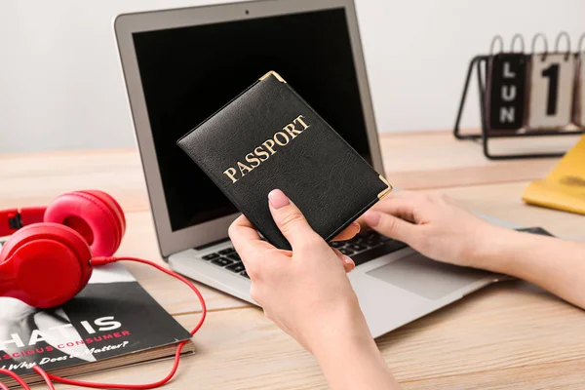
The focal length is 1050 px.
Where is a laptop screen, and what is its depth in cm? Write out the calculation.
Pixel: (226, 73)
Opposite edges: (152, 134), (349, 38)
Size in pixels = √((349 − 152)² + (134 − 38)²) = 219 px
Actual size ≈ 21.7 cm
Distance = focal length × actual size ÷ size in pixels = 1050 × 21.7 ÷ 219 = 104.0 cm
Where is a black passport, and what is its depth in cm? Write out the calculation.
Pixel: (283, 160)
Opposite edges: (207, 119), (369, 207)
Size in pixels = √((369 − 207)² + (207 − 119)²) = 184 px
Actual size ≈ 14.4 cm
Distance = focal length × actual size ÷ size in pixels = 1050 × 14.4 ÷ 184 = 82.2 cm
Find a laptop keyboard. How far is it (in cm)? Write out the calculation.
Pixel: (349, 248)
Opposite edges: (201, 257), (404, 244)
Size in pixels = √((404 − 201)² + (257 − 244)²) = 203 px
Actual size ≈ 19.4 cm
Distance = focal length × actual size ÷ size in pixels = 1050 × 19.4 ÷ 203 = 100.3 cm
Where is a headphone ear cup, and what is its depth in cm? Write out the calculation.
Pixel: (91, 218)
Opposite edges: (55, 199), (122, 236)
Size in pixels = √((122 − 55)² + (236 − 199)²) = 77 px
Actual size ≈ 6.9 cm
Distance = focal length × actual size ÷ size in pixels = 1050 × 6.9 ÷ 77 = 94.1 cm
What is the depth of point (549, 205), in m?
1.142
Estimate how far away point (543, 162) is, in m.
1.334
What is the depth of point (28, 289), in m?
0.845
